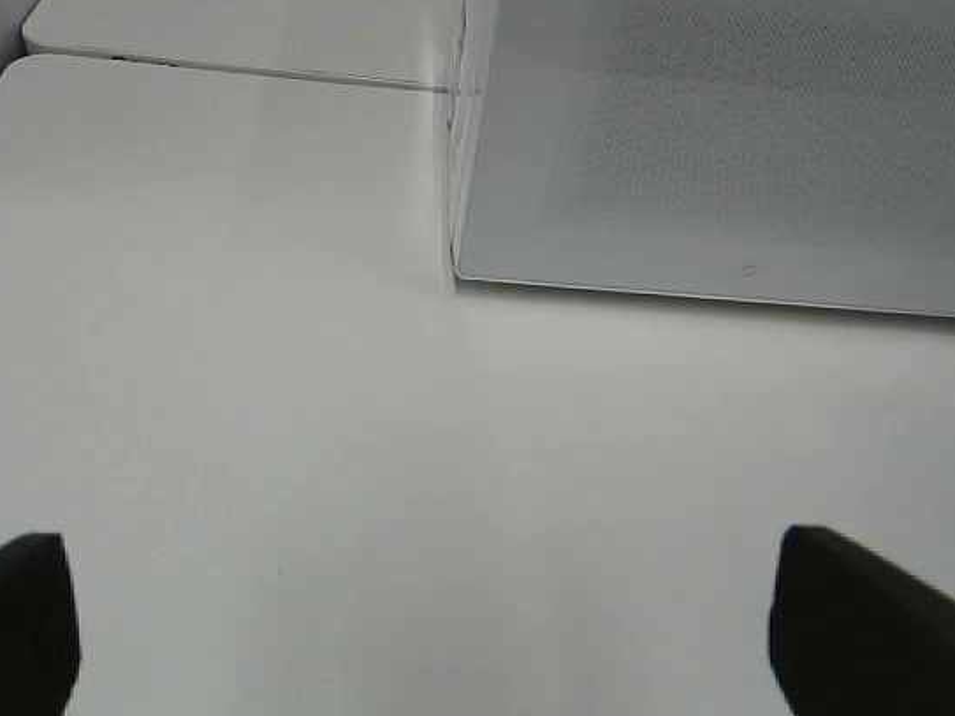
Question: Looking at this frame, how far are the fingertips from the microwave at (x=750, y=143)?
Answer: 36.3 cm

